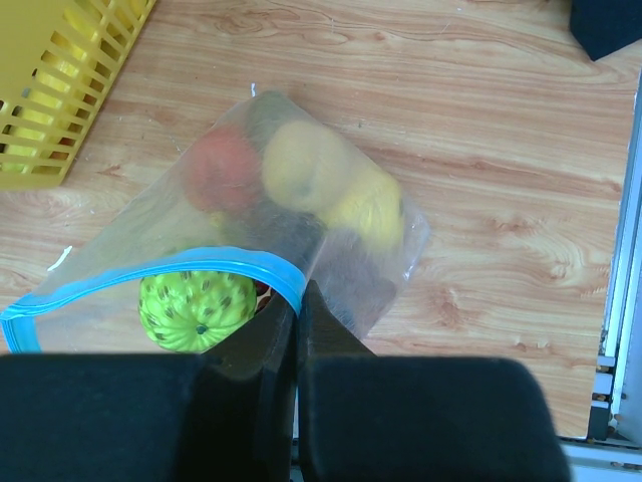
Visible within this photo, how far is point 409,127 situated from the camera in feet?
1.259

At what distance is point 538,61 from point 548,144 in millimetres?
82

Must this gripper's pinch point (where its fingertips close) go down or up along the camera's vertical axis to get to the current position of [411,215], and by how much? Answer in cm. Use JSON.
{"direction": "up", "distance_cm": 4.2}

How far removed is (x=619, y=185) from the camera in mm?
387

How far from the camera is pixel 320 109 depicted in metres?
0.383

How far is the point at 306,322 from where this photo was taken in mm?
100

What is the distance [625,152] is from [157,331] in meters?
0.454

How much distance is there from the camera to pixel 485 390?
0.032m

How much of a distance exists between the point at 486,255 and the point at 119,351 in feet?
1.237

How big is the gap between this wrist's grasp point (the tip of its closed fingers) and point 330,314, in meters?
0.044

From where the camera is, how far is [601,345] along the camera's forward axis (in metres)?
0.393

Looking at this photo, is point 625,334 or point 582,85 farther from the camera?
point 625,334

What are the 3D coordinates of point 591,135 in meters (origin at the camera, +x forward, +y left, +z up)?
(0.385, -0.273, 0.103)

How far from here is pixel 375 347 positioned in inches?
15.23

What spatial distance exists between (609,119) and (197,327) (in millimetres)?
430

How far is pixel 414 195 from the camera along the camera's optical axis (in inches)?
15.15

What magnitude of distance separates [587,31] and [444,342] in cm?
32.4

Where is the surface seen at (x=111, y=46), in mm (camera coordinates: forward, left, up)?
(341, 182, 169)

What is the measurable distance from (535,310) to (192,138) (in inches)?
15.03

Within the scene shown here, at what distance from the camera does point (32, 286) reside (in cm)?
38.2

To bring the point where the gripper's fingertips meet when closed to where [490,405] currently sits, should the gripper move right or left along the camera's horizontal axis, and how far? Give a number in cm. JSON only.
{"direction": "right", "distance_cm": 2.0}

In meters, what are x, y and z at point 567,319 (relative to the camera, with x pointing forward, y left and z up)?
(0.389, -0.251, -0.082)

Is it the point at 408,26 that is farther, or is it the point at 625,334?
the point at 625,334

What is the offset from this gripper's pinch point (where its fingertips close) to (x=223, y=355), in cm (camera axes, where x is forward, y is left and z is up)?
(-7.1, 1.2, -0.4)
